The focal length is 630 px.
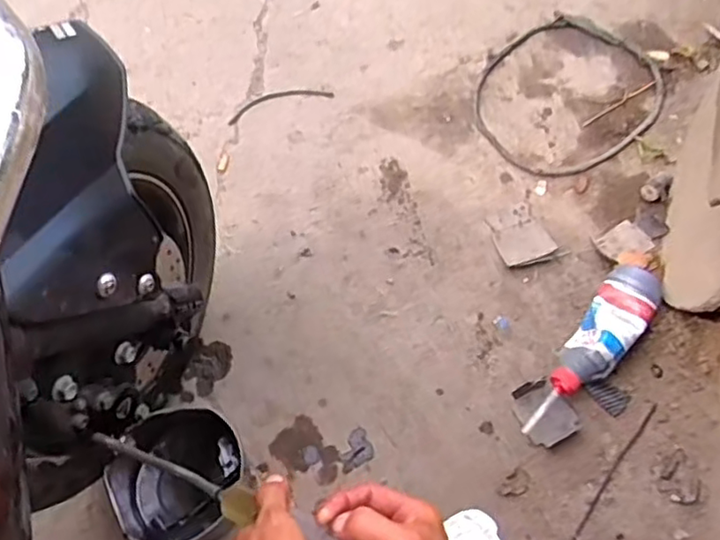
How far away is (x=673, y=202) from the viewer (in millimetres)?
808

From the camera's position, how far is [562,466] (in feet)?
2.371

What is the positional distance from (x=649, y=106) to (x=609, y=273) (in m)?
0.271

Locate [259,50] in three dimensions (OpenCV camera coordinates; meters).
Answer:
(-0.151, -0.331, 0.960)

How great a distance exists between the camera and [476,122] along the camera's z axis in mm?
901

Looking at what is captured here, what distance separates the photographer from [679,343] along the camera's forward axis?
74.8 cm

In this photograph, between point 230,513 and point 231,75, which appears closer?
point 230,513

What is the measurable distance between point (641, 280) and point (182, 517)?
58.4 centimetres

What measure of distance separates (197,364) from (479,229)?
40.1cm

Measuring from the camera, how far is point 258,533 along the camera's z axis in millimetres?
457

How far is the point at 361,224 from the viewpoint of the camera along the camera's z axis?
85.1 centimetres

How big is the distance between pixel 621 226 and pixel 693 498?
333 millimetres

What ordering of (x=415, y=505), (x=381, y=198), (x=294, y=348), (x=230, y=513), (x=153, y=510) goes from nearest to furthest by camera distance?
1. (x=415, y=505)
2. (x=230, y=513)
3. (x=153, y=510)
4. (x=294, y=348)
5. (x=381, y=198)

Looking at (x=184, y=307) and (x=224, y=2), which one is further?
(x=224, y=2)

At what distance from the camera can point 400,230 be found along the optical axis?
0.845 metres

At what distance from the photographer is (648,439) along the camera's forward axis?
0.728 m

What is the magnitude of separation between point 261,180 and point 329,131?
0.122 meters

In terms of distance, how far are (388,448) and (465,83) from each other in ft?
1.736

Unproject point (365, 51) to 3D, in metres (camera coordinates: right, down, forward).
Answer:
(0.009, -0.329, 0.955)

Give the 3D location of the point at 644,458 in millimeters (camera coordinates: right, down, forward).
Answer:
(324, 214, 722)

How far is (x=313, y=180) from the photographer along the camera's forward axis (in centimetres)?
86.9

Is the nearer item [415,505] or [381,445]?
[415,505]

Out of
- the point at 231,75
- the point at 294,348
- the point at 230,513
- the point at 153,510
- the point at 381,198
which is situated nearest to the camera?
the point at 230,513
